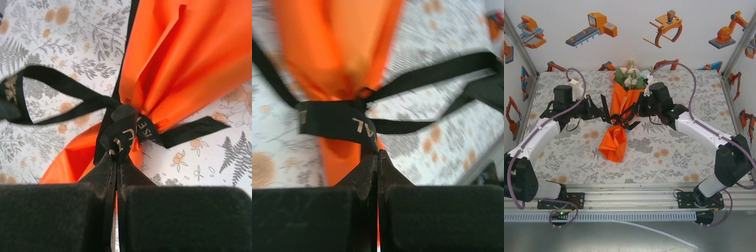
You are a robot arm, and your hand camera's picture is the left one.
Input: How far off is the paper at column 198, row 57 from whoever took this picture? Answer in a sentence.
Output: It's roughly 21.2 centimetres from the lens.
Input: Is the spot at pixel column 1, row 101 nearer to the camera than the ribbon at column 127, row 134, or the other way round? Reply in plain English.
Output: The ribbon at column 127, row 134, by the look of it.
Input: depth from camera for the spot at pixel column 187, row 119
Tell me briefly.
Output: Depth: 30.0 centimetres.
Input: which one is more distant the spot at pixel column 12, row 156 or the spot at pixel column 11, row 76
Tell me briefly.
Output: The spot at pixel column 12, row 156, by depth.
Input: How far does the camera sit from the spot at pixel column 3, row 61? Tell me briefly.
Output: Roughly 52.8 centimetres from the viewpoint.
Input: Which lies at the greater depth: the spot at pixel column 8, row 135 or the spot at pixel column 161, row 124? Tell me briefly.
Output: Farther: the spot at pixel column 8, row 135
